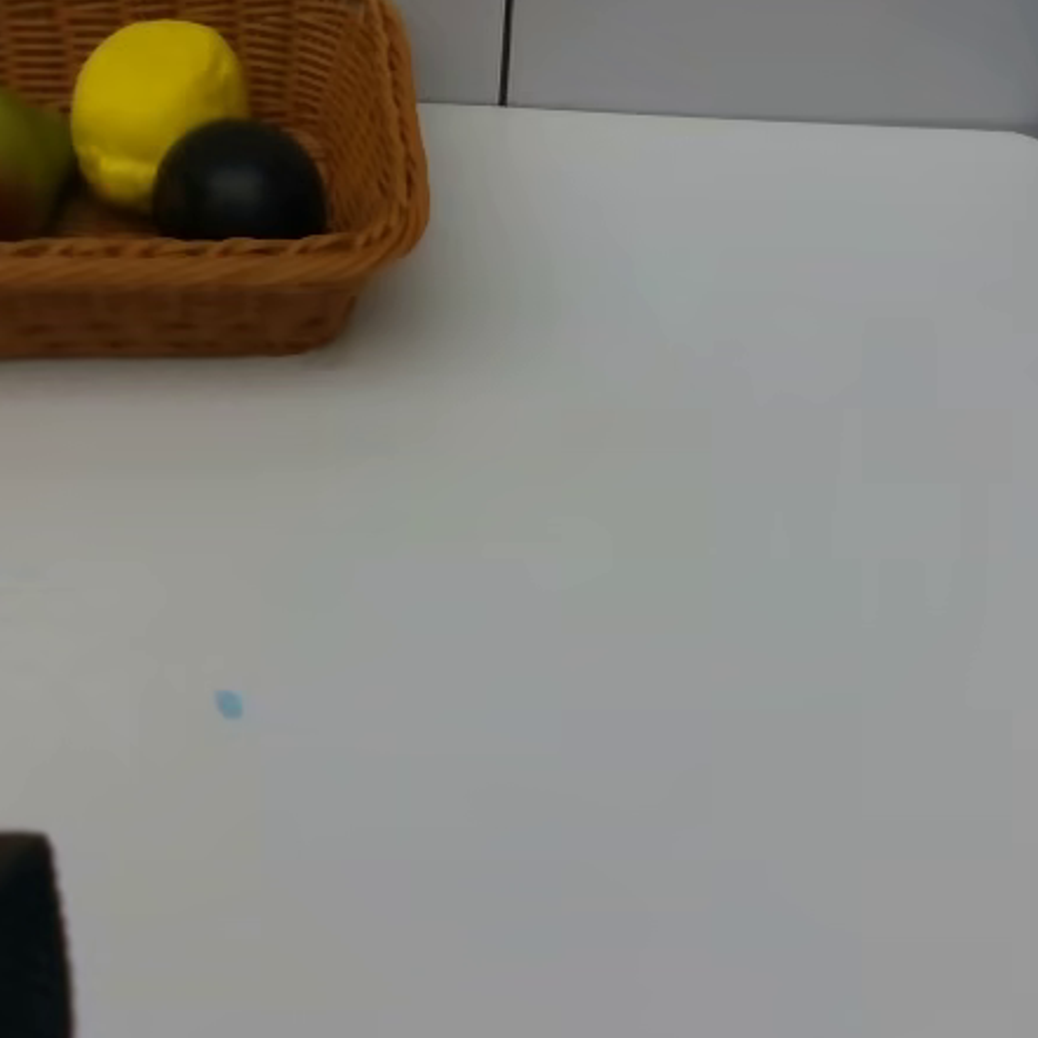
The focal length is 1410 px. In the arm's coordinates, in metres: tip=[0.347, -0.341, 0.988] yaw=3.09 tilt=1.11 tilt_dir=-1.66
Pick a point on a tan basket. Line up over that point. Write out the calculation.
Tan basket: at (104, 287)
Where the gripper would land: below the picture
Offset right in the picture ≈ -0.141 m
Offset up in the picture ≈ 0.320 m
Picture right, in the arm's axes = (cos(yaw), sin(yaw)) = (cos(3.09), sin(3.09)) = (-0.999, 0.052)
Picture up, in the arm's axes = (-sin(yaw), cos(yaw)) = (-0.052, -0.999)
Move = offset right * picture right + offset up * picture up = -0.141 * (-0.999, 0.052) + 0.320 * (-0.052, -0.999) = (0.124, -0.327) m
New position = tip + move = (0.347, -0.341) + (0.124, -0.327) = (0.471, -0.668) m
Distance to move = sqrt(0.124^2 + (-0.327)^2) = 0.350 m
Lined up before moving (within 0.02 m)? 0.350 >= 0.02, so no
